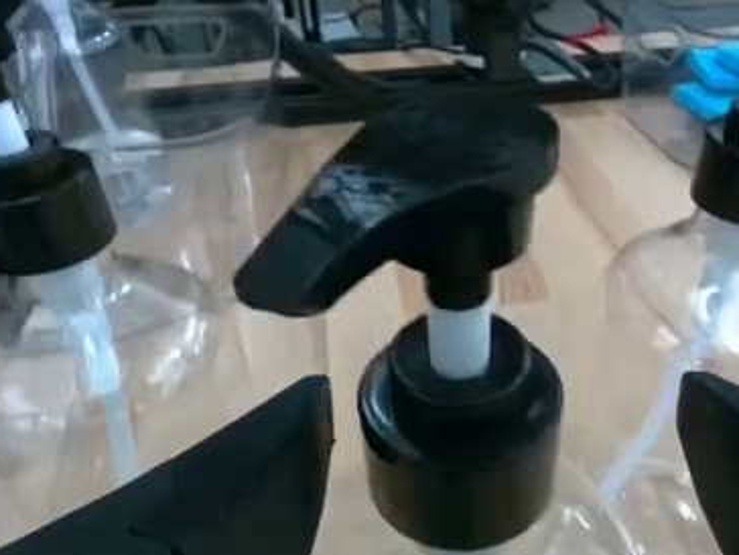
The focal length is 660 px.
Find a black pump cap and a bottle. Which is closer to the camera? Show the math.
Black pump cap: pixel (27, 198), depth ≈ 14.5 cm
Bottle: pixel (721, 301), depth ≈ 18.1 cm
Comparison: 14.5 < 18.1
Answer: black pump cap
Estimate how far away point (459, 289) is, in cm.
8.1
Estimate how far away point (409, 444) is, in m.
0.091
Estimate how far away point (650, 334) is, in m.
0.189
